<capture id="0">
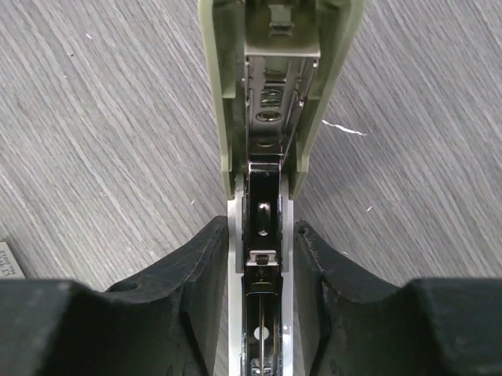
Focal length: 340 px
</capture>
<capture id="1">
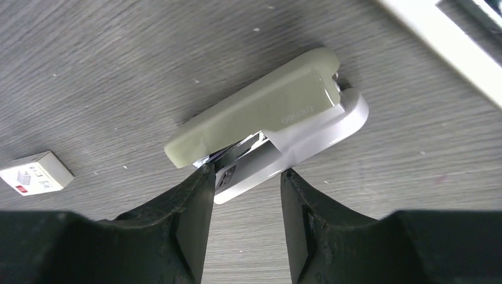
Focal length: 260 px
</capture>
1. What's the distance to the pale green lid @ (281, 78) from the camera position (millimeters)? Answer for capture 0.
72 millimetres.
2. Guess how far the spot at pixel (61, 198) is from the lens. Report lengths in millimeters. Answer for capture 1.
250 millimetres.
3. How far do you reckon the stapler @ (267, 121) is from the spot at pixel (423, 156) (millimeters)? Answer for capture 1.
93 millimetres.
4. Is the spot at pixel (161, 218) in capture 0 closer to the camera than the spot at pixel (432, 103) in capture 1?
No.
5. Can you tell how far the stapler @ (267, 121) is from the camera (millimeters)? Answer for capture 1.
119 millimetres.
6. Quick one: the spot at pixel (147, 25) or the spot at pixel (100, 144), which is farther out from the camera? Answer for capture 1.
The spot at pixel (100, 144).
